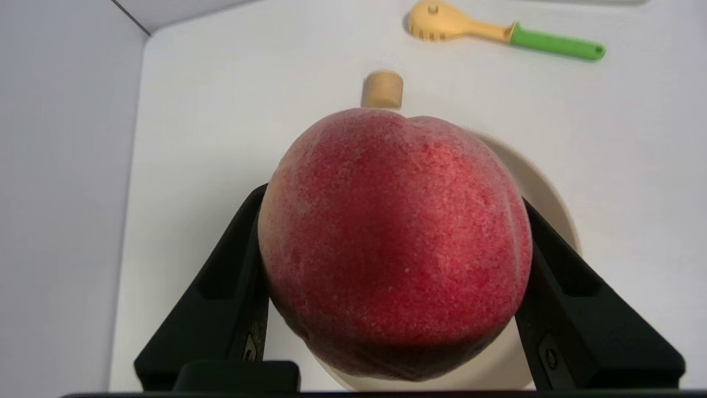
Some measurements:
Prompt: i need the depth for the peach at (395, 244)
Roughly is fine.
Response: 67 millimeters from the camera.

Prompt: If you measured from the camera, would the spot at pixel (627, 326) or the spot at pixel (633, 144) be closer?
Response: The spot at pixel (627, 326) is closest.

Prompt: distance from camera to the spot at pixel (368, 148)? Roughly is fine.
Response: Its depth is about 74 millimeters.

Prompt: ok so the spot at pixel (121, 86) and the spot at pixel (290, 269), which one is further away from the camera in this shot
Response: The spot at pixel (121, 86) is further away.

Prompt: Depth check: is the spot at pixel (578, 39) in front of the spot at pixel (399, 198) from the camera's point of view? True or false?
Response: false

